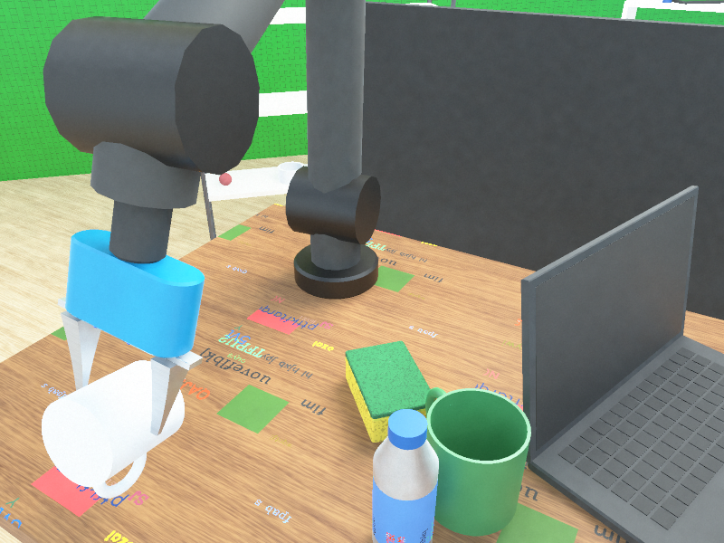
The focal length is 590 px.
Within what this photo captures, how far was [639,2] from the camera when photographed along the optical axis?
174.9cm

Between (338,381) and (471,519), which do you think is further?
(338,381)

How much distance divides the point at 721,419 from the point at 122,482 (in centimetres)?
60.2

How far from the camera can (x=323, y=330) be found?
2.584ft

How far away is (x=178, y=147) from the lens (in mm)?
369

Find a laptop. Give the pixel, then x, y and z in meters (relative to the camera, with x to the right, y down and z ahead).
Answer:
(626,382), at (0.303, 0.127, 0.680)

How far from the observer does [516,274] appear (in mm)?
908

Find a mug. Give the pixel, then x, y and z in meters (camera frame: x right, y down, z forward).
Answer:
(479, 436), at (0.114, 0.161, 0.580)

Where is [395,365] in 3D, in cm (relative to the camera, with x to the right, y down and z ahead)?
(3.8, 10.5, 66.4)

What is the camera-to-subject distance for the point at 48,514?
54.7 cm

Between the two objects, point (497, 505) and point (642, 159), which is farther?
point (642, 159)

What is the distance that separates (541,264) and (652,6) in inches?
44.07

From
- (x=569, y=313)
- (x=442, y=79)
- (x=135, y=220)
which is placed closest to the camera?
(x=135, y=220)

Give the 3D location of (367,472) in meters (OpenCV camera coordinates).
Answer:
(0.006, 0.199, 0.586)

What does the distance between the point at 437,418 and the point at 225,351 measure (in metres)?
0.316

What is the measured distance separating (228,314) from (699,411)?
0.584 metres

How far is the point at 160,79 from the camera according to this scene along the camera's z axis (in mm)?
353

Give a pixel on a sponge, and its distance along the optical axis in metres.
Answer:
[385,385], 0.636 metres

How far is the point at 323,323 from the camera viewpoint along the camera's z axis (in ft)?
2.630

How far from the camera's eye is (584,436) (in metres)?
0.608
